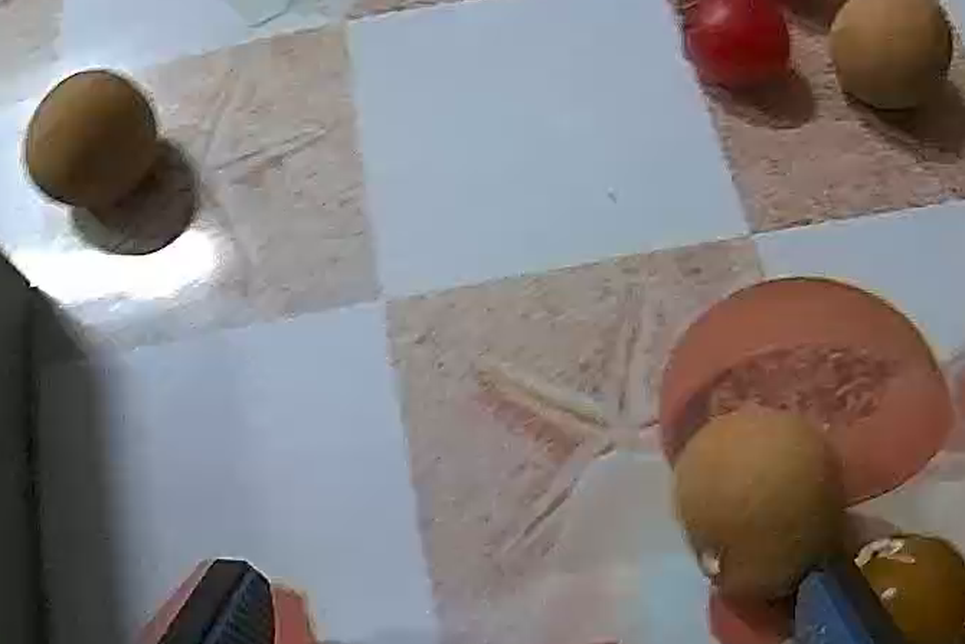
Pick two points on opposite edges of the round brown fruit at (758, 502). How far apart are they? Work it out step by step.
Physical size ≈ 2.4 cm
Endpoints: (688, 538), (837, 463)
Size in pixels = √((837 − 688)² + (538 − 463)²) = 167 px
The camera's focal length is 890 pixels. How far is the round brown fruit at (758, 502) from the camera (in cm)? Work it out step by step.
Distance from the camera = focal length × physical size ÷ size in pixels = 890 × 2.4 ÷ 167 = 12.8 cm
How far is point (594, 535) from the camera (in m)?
0.138
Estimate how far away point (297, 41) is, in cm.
17.1
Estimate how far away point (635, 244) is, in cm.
15.6
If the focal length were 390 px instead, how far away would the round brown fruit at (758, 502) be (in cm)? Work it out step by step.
Distance from the camera = focal length × physical size ÷ size in pixels = 390 × 2.4 ÷ 167 = 5.6 cm
